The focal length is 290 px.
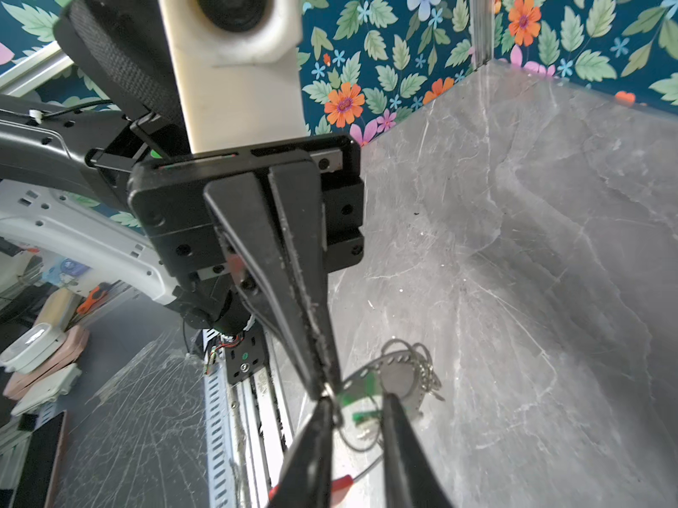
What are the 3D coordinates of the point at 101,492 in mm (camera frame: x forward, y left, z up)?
(461, 353, -333)

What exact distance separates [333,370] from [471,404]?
31.1cm

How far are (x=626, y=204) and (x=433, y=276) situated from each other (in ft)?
0.898

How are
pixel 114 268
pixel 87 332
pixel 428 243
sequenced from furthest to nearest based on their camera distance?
pixel 87 332 > pixel 428 243 > pixel 114 268

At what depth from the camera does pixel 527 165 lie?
1.521 feet

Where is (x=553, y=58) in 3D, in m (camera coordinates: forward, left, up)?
(0.554, -0.446, 0.382)

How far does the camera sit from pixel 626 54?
43.9cm

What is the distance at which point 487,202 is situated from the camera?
0.457 metres

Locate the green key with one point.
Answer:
(359, 391)

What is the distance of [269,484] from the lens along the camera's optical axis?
373 millimetres

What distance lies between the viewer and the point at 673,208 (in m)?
0.339

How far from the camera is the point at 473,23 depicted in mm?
659

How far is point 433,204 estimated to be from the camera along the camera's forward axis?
501mm

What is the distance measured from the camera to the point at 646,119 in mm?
420

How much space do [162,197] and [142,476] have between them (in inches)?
20.38

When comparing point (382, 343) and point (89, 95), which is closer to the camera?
point (382, 343)

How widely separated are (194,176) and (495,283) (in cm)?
38.9

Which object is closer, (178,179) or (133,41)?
(178,179)
